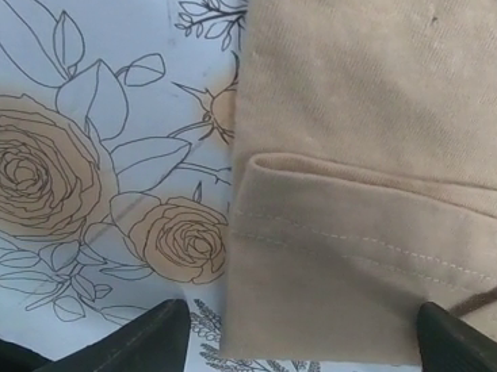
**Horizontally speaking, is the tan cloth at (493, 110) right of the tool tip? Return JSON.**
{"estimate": true}

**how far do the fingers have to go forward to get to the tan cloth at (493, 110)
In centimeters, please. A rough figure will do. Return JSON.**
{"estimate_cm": 2}

